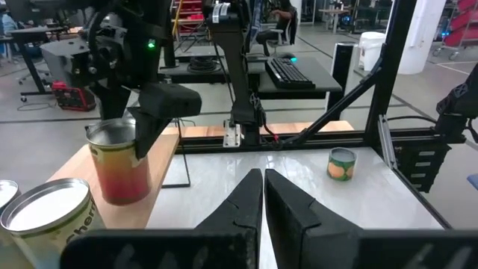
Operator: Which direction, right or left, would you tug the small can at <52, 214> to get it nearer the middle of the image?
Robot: Right
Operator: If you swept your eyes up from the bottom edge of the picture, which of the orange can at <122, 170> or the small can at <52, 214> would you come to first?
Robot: The small can
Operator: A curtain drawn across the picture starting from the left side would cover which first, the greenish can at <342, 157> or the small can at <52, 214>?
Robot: The small can
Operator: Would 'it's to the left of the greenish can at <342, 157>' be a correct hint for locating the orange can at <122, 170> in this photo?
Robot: Yes
